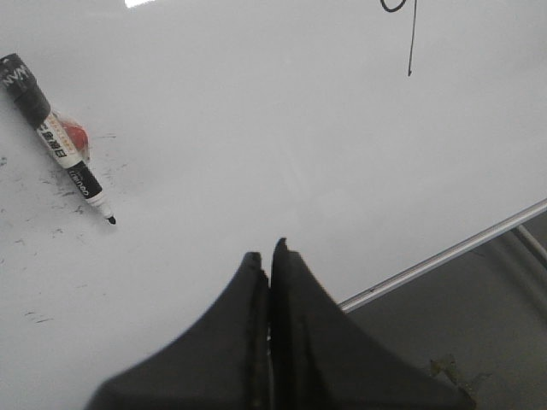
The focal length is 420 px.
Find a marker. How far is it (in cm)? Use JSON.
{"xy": [18, 79], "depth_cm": 27.5}
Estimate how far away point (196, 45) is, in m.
0.333
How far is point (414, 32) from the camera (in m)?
0.396
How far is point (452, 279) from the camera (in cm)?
121.7
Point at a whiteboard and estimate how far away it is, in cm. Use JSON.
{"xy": [248, 124], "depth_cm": 37.1}
